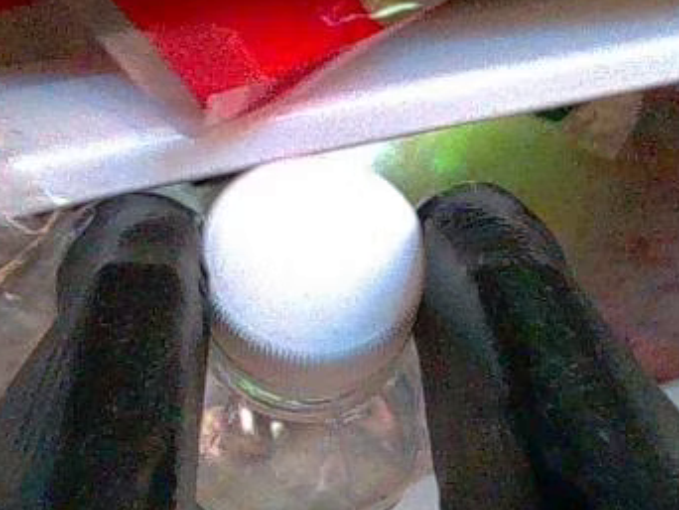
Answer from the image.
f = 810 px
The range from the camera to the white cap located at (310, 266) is 3.8 inches.
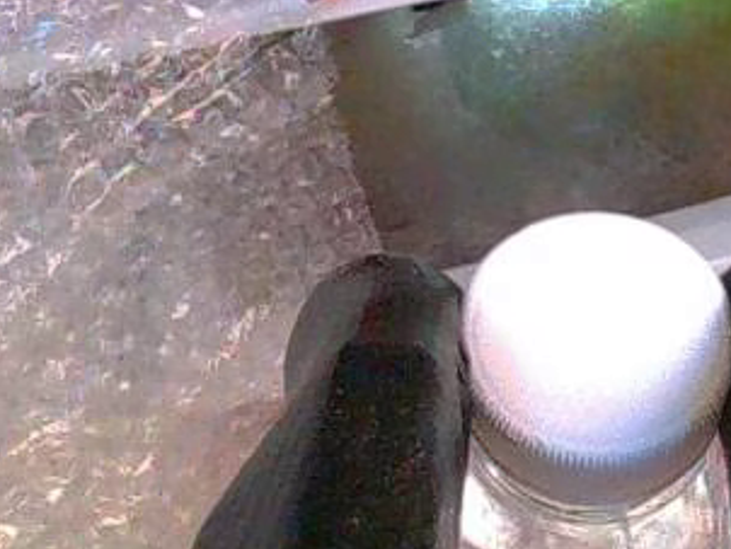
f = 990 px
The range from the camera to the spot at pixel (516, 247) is 3.7 inches.
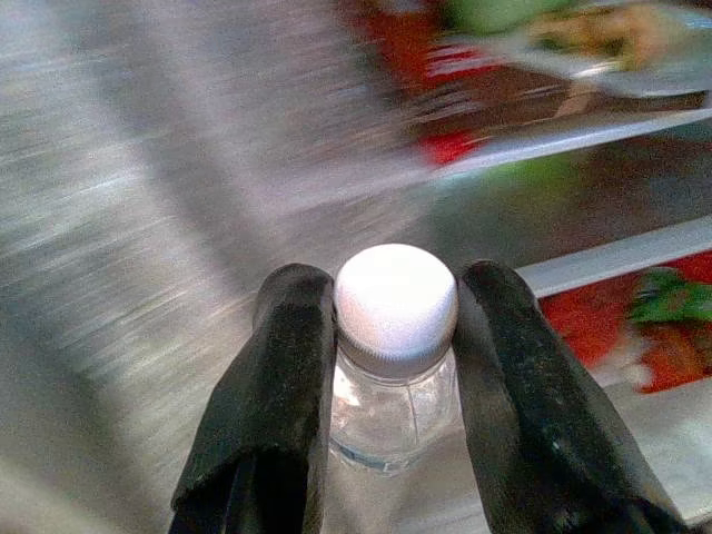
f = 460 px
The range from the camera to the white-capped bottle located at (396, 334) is 3.4 inches.
